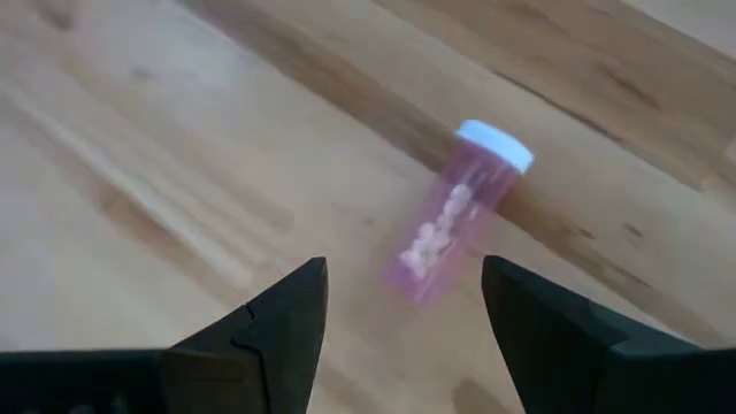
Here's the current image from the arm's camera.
fingertip move to the pink medicine bottle @ (451,215) = 1.9 centimeters to the right; 0.2 centimeters up; 3.9 centimeters forward
